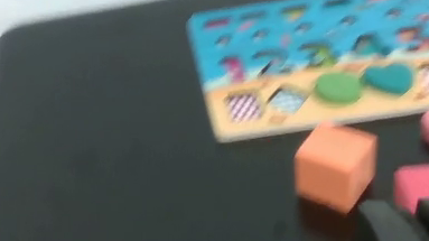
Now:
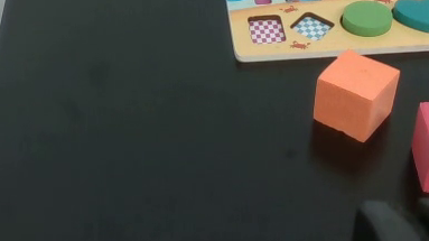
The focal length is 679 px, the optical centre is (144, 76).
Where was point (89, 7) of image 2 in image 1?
[71, 99]
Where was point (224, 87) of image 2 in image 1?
[208, 168]
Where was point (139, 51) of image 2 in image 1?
[123, 138]
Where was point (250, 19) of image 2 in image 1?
[226, 98]
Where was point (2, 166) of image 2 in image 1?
out of view
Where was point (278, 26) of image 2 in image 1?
[254, 103]
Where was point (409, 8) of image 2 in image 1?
[377, 75]
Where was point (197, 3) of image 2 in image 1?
[176, 86]
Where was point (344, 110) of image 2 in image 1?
[325, 182]
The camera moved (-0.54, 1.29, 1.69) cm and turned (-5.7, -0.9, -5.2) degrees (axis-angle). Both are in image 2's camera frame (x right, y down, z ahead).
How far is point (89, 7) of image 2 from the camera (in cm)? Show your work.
In image 1: (71, 99)
Lens distortion: small
Corrected for the turn = (71, 99) rotated by (5.7, 0.9, 5.2) degrees = (83, 25)
Parallax in y = 25 - 7 = 18 px
Pixels from centre = 25 - 76 = -51 px
Depth = (focal length · move down - pixels from centre · move ahead) / parallax = (679 · 1.29 - (-51) · 1.69) / 18 = (875.91 - (-86.19)) / 18 = 962.1 / 18 = 53.5 cm
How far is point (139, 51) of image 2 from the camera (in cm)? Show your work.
In image 1: (123, 138)
Lens distortion: small
Corrected for the turn = (123, 138) rotated by (5.7, 0.9, 5.2) degrees = (131, 69)
Parallax in y = 69 - 51 = 18 px
Pixels from centre = 69 - 76 = -7 px
Depth = (focal length · move down - pixels from centre · move ahead) / parallax = (679 · 1.29 - (-7) · 1.69) / 18 = (875.91 - (-11.83)) / 18 = 887.74 / 18 = 49.3 cm
